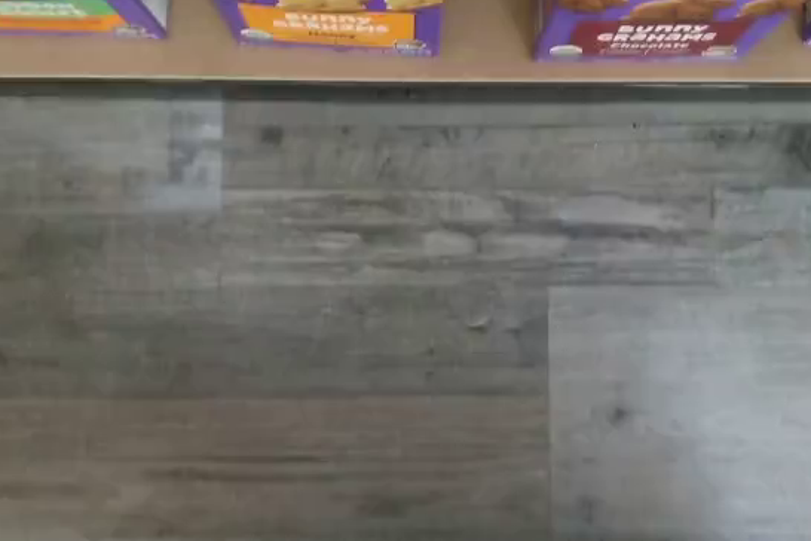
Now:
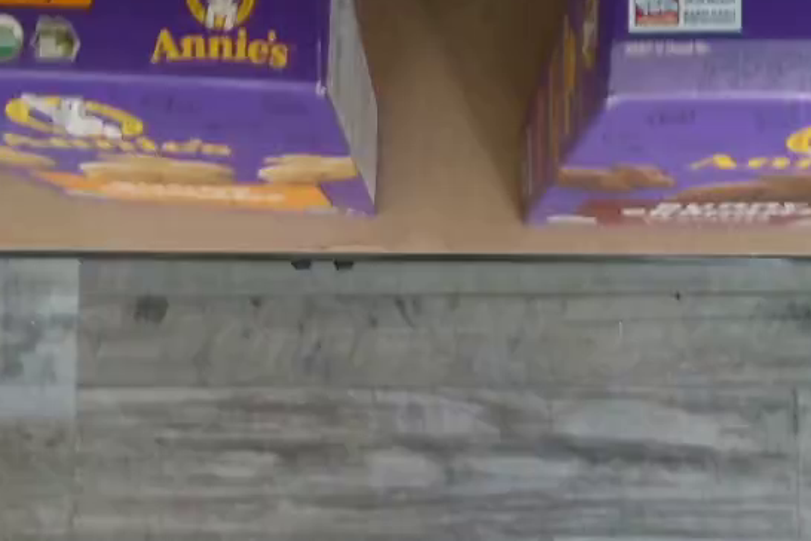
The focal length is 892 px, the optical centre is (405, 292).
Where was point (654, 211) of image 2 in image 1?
[617, 36]
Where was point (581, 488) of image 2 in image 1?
[568, 255]
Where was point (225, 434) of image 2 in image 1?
[324, 220]
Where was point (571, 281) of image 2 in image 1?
[561, 116]
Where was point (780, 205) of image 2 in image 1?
[692, 28]
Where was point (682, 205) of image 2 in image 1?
[634, 28]
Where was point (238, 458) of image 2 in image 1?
[334, 236]
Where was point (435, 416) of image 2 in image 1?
[469, 208]
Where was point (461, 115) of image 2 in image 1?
out of view
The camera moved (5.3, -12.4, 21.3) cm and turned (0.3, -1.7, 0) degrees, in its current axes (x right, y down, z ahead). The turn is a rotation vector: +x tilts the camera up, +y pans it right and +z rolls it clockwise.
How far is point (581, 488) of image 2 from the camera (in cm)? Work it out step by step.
Match in image 1: (568, 255)
Lens distortion: small
Corrected for the turn = (568, 255) rotated by (-0.3, 1.7, 0) degrees = (595, 259)
Parallax in y = 259 - 488 = -229 px
Pixels from centre = 259 - 292 = -33 px
Depth = (focal length * move down - pixels from centre * move ahead) / parallax = (892 * (-12.4) - (-33) * 21.3) / (-229) = (-11060.8 - (-702.9)) / (-229) = -10357.9 / (-229) = 45.2 cm
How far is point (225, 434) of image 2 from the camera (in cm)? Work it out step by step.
Match in image 1: (324, 220)
Lens distortion: small
Corrected for the turn = (324, 220) rotated by (-0.3, 1.7, 0) degrees = (351, 225)
Parallax in y = 225 - 434 = -209 px
Pixels from centre = 225 - 292 = -67 px
Depth = (focal length * move down - pixels from centre * move ahead) / parallax = (892 * (-12.4) - (-67) * 21.3) / (-209) = (-11060.8 - (-1427.1)) / (-209) = -9633.7 / (-209) = 46.1 cm
